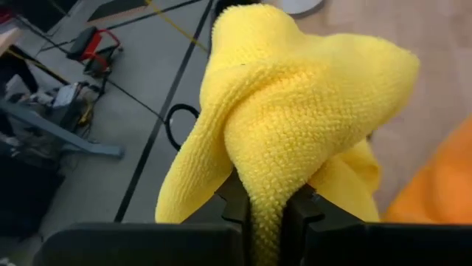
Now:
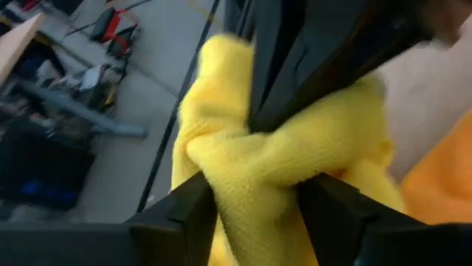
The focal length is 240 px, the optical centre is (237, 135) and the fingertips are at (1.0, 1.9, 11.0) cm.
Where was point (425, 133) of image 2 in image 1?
[408, 161]
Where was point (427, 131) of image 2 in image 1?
[409, 159]
